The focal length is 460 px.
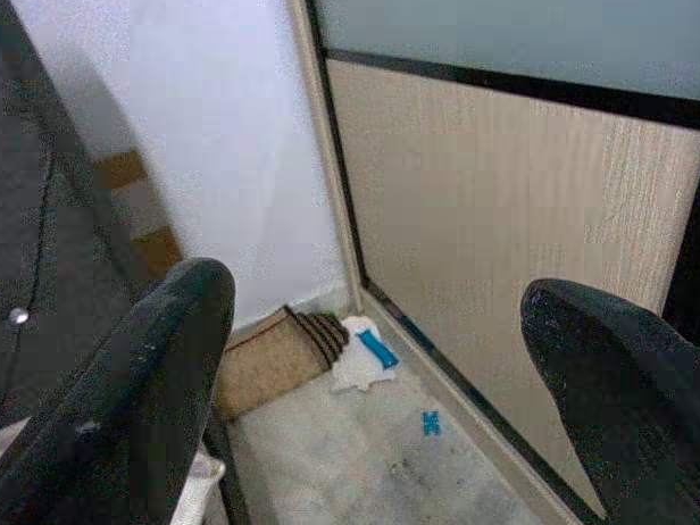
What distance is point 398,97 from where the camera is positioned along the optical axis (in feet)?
2.374

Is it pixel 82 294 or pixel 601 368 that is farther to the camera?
pixel 82 294

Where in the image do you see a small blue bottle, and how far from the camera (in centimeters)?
(378, 349), 115.2 centimeters

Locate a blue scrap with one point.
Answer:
(431, 423)

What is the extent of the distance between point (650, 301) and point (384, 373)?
732 mm

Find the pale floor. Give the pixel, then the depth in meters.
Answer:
(359, 477), 0.894 meters

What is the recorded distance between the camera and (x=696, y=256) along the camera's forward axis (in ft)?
1.213

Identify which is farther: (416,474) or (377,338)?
(377,338)

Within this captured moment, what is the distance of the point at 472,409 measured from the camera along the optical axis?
2.866ft

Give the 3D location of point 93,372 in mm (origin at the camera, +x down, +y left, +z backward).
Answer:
(15, 34, -62)

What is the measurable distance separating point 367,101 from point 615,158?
516 millimetres

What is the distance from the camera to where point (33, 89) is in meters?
0.500

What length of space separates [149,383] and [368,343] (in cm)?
112.9

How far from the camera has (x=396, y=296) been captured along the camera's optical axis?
3.522 ft

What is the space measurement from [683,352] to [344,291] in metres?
1.249

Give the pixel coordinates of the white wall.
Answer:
(199,138)

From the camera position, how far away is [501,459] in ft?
2.704

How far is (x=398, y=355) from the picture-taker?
1.128 m

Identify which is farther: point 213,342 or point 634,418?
point 213,342

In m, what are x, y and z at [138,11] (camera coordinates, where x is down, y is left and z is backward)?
(-0.456, 0.386, -0.833)

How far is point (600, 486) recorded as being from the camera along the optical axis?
3.08 inches

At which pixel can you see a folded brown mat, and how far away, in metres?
(268, 358), 1.099 metres
